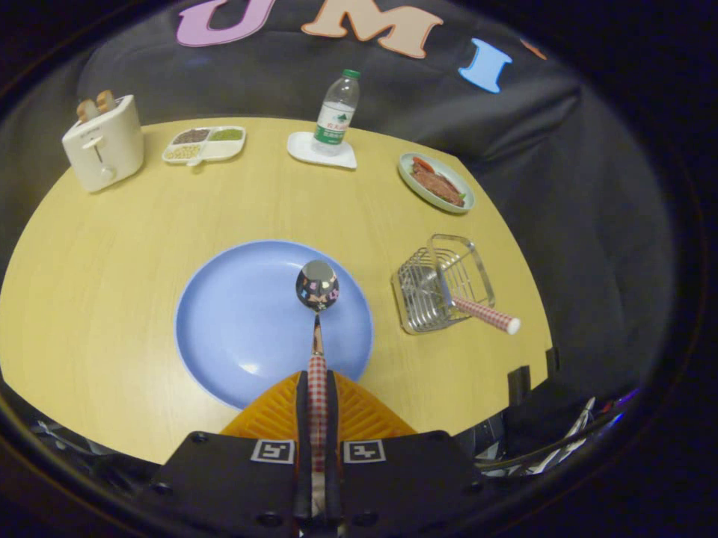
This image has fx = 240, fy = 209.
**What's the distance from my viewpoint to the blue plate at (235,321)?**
22.3 cm

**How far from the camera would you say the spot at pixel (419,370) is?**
27.5 cm

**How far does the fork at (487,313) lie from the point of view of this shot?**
18.1 cm

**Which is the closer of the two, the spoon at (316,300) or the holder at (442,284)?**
the spoon

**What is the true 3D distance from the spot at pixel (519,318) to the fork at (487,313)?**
31.7 cm

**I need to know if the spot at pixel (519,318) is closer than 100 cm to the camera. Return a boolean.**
true

